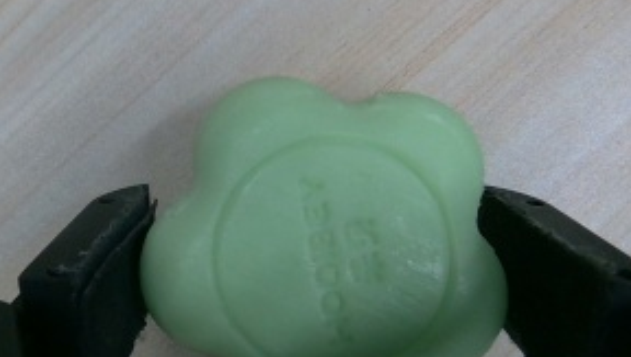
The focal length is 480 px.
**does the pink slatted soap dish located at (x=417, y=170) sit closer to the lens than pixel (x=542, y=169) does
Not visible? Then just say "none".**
none

